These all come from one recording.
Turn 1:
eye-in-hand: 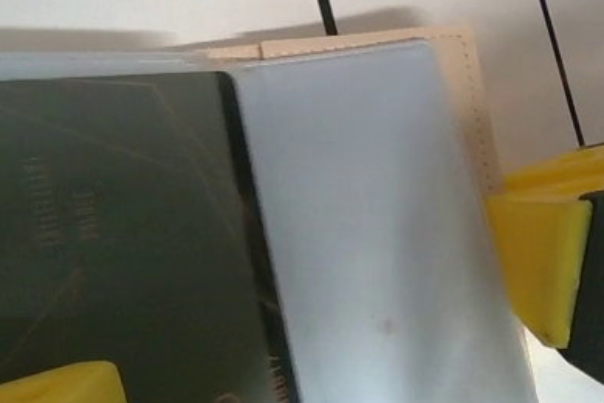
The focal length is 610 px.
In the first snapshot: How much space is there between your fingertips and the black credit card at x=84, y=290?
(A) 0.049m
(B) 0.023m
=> (A) 0.049m
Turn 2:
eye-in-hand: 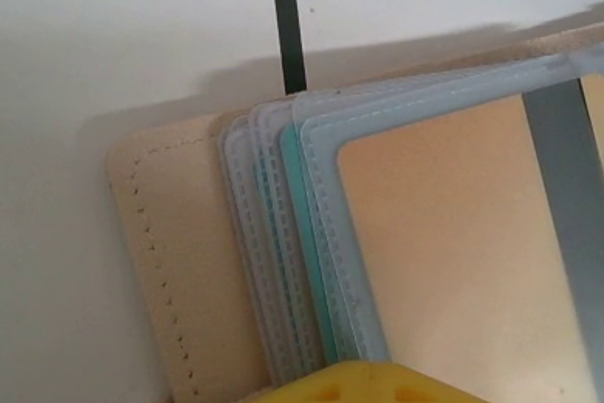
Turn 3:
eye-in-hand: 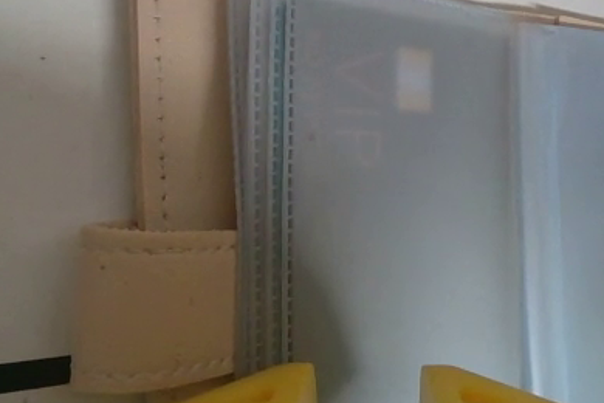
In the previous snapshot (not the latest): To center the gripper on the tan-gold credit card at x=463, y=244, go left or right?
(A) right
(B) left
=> (A) right
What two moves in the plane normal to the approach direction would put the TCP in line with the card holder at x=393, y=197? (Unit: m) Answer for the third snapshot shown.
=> Right: 0.005m and up: 0.020m
